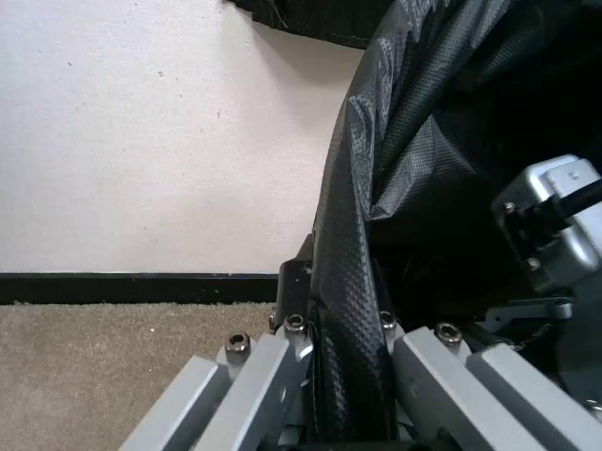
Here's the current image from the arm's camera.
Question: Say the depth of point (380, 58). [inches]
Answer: It's 5 inches away.

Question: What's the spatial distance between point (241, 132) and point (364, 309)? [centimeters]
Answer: Around 40 centimeters, point to point.

